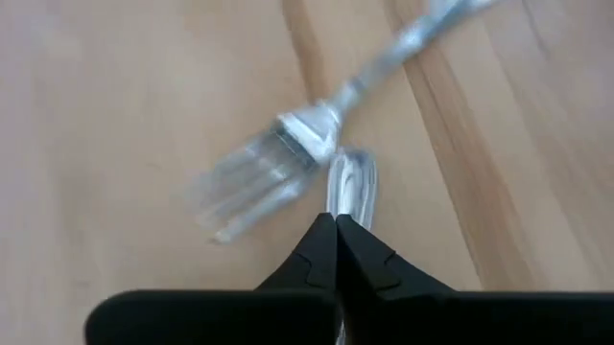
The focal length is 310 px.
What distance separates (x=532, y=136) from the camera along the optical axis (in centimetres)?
13.4

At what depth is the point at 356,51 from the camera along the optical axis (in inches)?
5.49

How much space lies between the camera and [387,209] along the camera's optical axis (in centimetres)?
12.5

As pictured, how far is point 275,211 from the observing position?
0.404 ft

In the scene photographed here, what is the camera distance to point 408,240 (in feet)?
0.403

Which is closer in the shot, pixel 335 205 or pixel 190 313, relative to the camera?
pixel 190 313

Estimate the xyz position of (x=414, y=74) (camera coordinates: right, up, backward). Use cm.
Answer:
(4.7, 4.5, -13.8)

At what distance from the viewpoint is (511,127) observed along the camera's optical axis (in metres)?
0.135

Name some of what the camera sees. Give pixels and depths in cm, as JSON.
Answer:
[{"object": "fork", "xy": [251, 184], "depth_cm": 12.5}]

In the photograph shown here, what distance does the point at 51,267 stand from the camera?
115mm

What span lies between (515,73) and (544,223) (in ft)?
0.224

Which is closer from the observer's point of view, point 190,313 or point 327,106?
point 190,313

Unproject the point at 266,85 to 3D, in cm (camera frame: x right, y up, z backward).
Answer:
(-1.9, 3.9, -13.4)

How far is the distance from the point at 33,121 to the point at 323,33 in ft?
0.421

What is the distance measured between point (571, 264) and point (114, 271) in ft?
0.586

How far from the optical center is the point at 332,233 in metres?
0.087

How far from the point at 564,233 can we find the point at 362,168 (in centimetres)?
8.7

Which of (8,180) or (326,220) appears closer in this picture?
(326,220)
